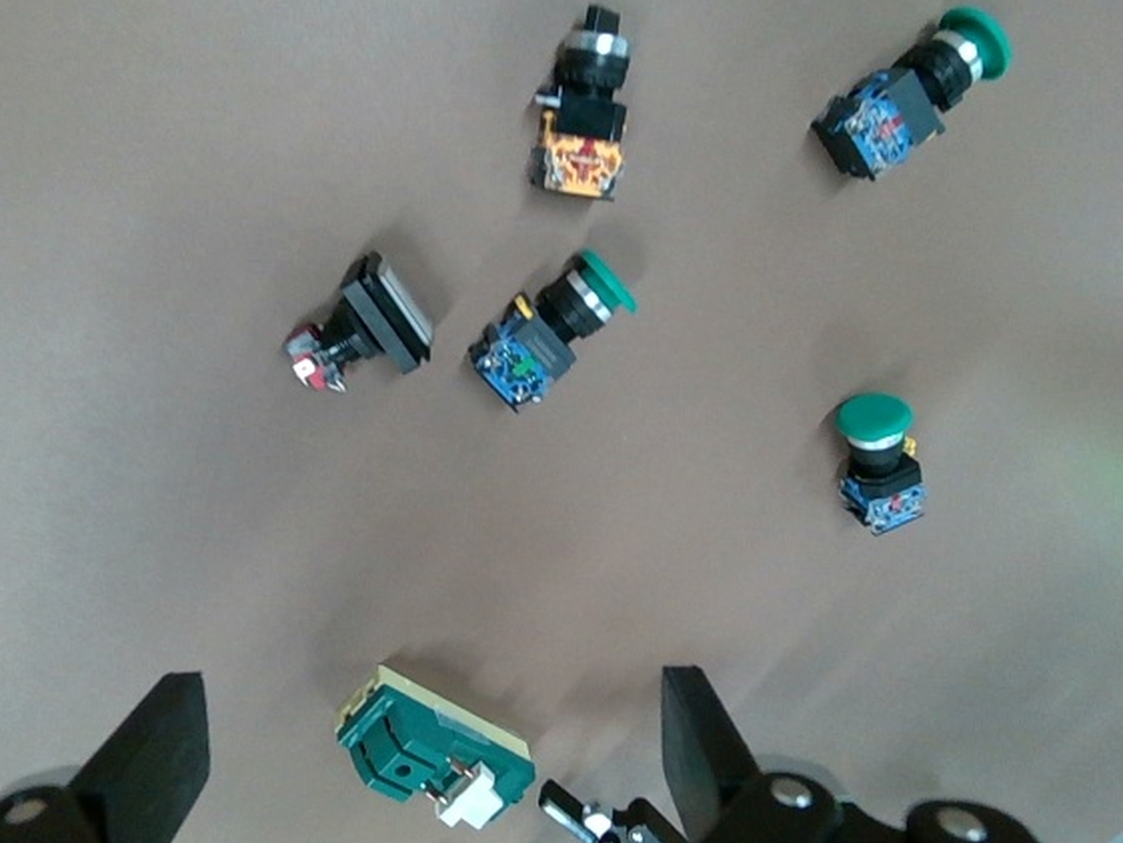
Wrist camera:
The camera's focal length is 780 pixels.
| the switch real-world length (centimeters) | 12 |
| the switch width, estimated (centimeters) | 6 |
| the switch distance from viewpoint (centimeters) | 43 |
